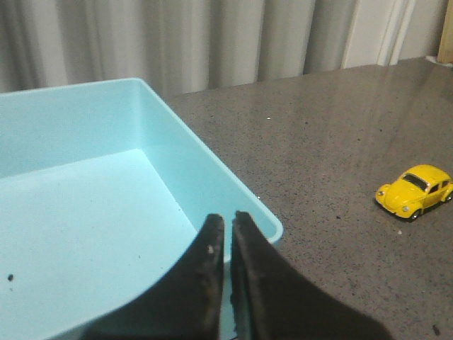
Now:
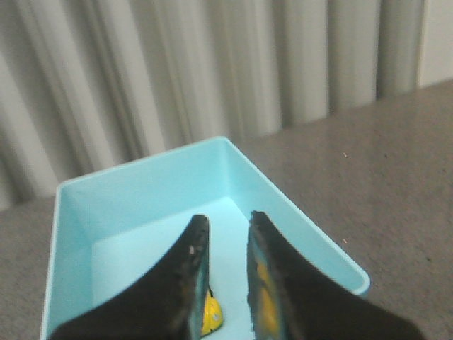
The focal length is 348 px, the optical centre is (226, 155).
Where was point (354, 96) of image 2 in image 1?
[283, 65]
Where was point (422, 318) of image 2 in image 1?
[327, 272]
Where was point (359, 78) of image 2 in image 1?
[289, 47]
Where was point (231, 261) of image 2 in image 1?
[135, 214]
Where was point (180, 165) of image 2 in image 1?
[82, 103]
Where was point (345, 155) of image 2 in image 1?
[268, 119]
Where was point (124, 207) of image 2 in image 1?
[6, 146]
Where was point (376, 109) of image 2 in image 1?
[302, 81]
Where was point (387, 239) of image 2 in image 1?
[300, 198]
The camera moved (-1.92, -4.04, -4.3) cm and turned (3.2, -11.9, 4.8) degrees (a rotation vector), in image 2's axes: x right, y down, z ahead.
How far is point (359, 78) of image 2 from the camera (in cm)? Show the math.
Same point in image 1: (289, 47)
Lens distortion: small
Corrected for the turn = (289, 47) rotated by (-3.2, 11.9, -4.8) degrees = (357, 54)
Shift in y = 54 - 78 = -24 px
Pixels from centre = 54 - 155 = -101 px
Depth = (focal length * move down - pixels from centre * move ahead) / shift = (348 * (-4.04) - (-101) * (-4.3)) / (-24) = (-1405.92 - 434.3) / (-24) = -1840.22 / (-24) = 76.7 cm
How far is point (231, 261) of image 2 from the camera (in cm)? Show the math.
Same point in image 1: (135, 214)
Lens distortion: small
Corrected for the turn = (135, 214) rotated by (-3.2, 11.9, -4.8) degrees = (215, 236)
Shift in y = 236 - 261 = -25 px
Pixels from centre = 236 - 155 = 81 px
Depth = (focal length * move down - pixels from centre * move ahead) / shift = (348 * (-4.04) - 81 * (-4.3)) / (-25) = (-1405.92 - (-348.3)) / (-25) = -1057.62 / (-25) = 42.3 cm
